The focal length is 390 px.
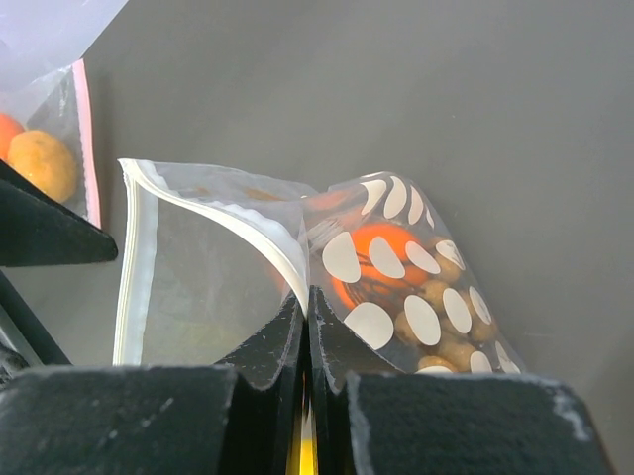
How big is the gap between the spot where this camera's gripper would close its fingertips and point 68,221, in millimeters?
131

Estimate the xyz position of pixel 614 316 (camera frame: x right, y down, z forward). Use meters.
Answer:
(0.222, 0.056, 0.287)

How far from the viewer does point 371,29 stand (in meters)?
0.422

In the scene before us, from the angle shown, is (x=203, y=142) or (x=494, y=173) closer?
(x=494, y=173)

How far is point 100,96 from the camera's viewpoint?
20.22 inches

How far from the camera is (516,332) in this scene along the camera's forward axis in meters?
0.302

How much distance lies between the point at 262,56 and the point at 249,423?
481 mm

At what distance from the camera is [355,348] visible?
87 mm

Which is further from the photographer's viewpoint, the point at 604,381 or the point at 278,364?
the point at 604,381

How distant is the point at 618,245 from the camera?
0.299 meters

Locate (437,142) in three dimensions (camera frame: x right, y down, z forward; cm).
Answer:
(11.3, -9.3, 36.4)

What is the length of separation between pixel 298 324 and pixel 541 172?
1.022 feet

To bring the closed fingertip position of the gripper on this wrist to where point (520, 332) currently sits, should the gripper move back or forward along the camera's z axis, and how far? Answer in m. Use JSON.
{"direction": "forward", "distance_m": 0.152}

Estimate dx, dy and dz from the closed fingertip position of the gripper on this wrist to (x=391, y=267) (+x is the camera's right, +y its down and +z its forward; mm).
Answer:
(60, 0, 146)

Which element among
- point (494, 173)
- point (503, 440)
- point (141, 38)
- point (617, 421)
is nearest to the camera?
point (503, 440)

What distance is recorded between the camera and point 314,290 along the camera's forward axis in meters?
0.134

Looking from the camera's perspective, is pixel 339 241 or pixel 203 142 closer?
pixel 339 241

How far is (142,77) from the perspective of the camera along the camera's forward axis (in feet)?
1.647

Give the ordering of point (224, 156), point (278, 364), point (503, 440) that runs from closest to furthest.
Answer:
point (503, 440), point (278, 364), point (224, 156)

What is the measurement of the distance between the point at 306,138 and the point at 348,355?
0.349m

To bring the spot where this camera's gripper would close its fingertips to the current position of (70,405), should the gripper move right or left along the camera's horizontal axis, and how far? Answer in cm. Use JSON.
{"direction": "left", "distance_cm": 1.7}

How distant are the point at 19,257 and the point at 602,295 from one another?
1.266 feet

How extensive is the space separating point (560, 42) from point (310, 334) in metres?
0.405

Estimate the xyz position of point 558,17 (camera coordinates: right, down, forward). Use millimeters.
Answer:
(230, -213, 366)

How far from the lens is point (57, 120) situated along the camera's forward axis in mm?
470

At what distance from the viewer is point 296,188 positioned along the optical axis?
39.0cm

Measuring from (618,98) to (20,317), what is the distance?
0.656 meters
